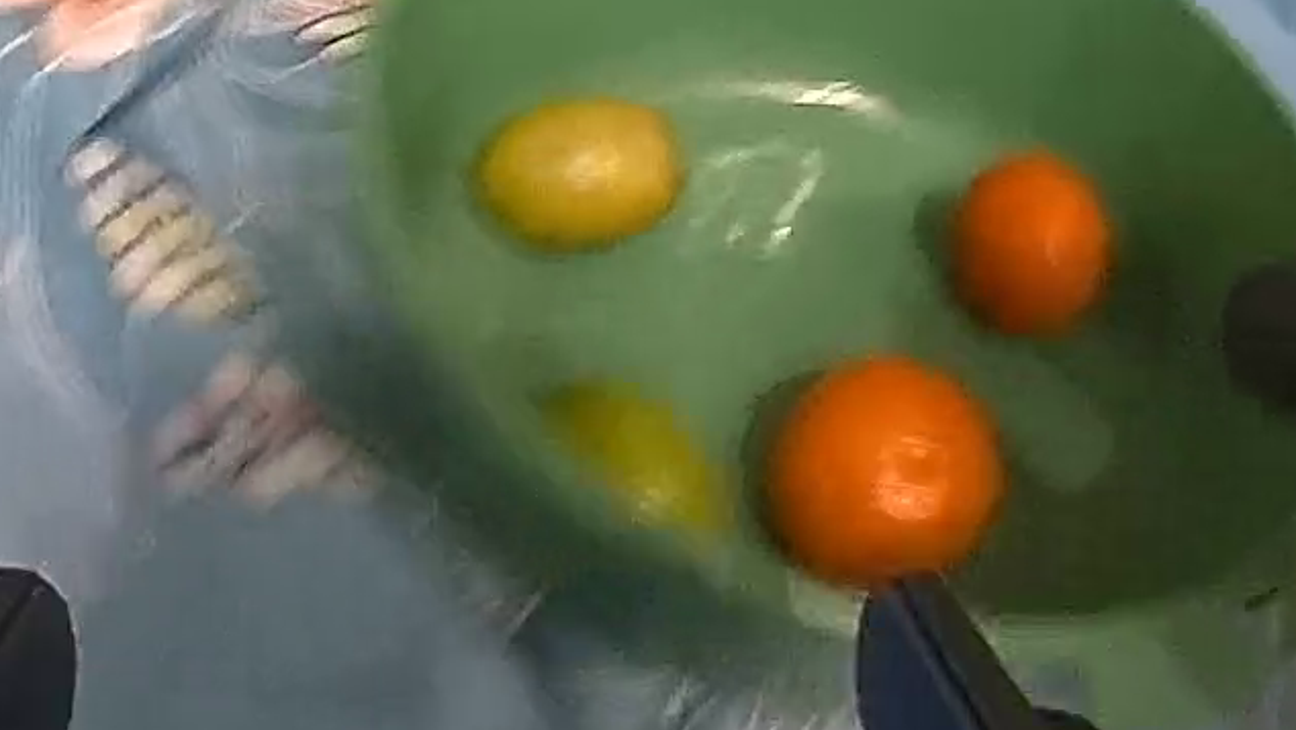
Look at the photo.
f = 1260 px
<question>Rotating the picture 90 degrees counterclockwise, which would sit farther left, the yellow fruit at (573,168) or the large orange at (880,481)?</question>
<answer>the yellow fruit</answer>
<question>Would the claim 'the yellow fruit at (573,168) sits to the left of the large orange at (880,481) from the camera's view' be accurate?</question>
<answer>yes</answer>
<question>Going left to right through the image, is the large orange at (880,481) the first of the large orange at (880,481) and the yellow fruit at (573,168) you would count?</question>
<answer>no</answer>
